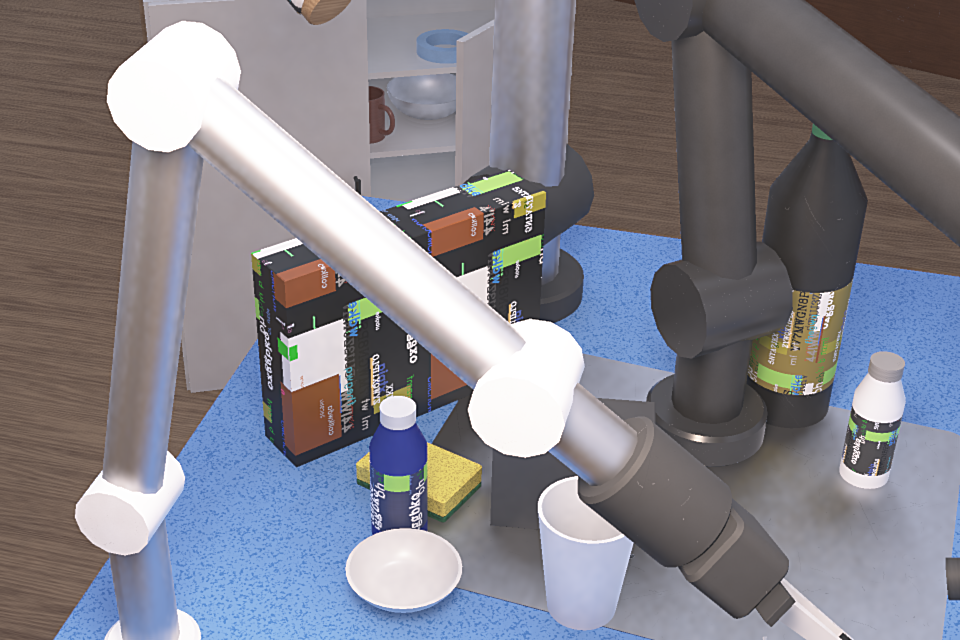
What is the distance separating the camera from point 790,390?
1.369 meters

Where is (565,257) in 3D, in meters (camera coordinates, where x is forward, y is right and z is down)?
(1.592, 0.095, -0.069)

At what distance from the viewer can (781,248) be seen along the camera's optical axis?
130.1 cm

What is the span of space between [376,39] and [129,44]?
6.241 feet

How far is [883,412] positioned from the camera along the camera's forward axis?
50.04 inches

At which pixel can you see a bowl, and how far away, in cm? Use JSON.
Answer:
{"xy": [403, 569], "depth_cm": 121.0}

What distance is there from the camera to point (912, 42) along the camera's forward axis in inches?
171.67

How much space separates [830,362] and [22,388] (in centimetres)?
200.3

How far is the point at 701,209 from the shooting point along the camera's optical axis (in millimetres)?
1243

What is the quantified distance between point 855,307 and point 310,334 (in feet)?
2.130

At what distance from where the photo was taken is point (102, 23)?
457.4 cm

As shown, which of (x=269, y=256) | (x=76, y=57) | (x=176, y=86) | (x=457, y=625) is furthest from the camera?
(x=76, y=57)

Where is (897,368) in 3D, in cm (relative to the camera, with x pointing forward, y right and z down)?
(125.8, 36.7, 4.3)

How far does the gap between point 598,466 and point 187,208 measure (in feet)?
0.954

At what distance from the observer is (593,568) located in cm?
111.2

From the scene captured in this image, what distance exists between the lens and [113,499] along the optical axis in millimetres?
984

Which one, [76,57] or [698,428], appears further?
[76,57]

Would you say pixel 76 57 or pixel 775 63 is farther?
pixel 76 57
